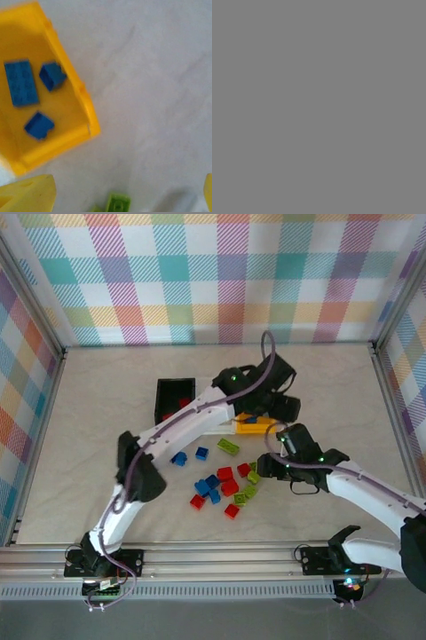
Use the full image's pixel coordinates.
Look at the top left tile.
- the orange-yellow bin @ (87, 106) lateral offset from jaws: Left 0.048m
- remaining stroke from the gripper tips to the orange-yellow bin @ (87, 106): 0.133m
